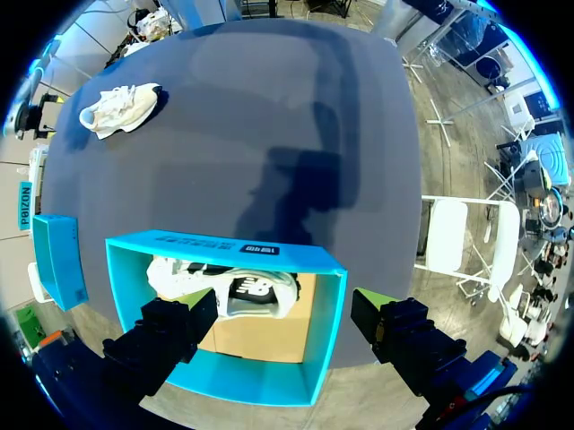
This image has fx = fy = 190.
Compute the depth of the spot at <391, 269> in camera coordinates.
Somewhere near 357 mm.

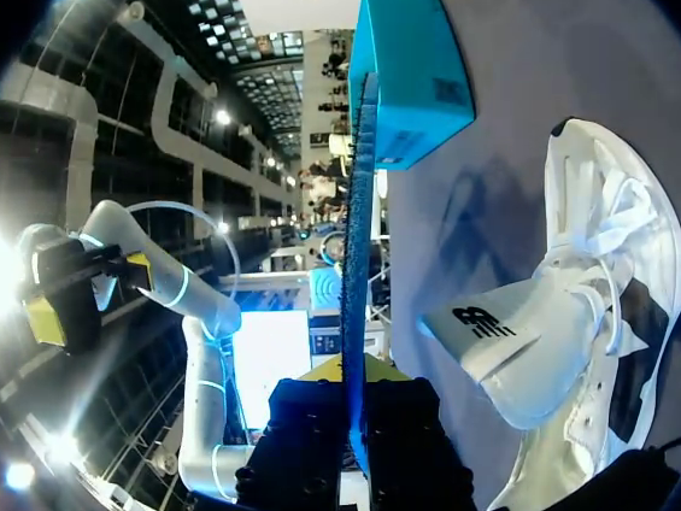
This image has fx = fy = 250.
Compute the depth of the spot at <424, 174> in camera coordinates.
Somewhere near 512 mm.

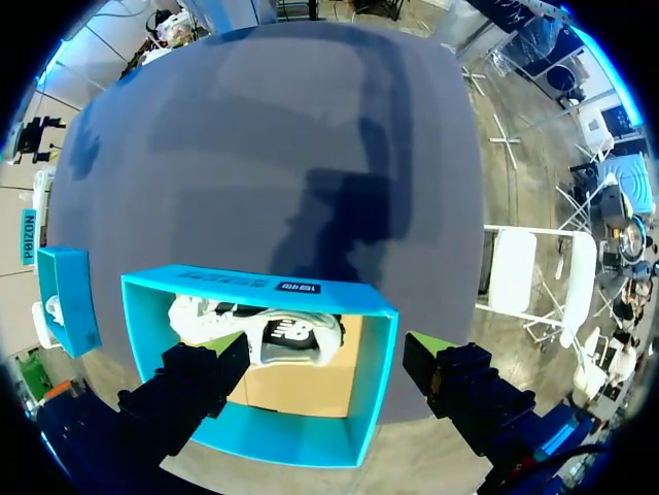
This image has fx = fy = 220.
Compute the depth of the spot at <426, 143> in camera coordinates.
Somewhere near 341 mm.

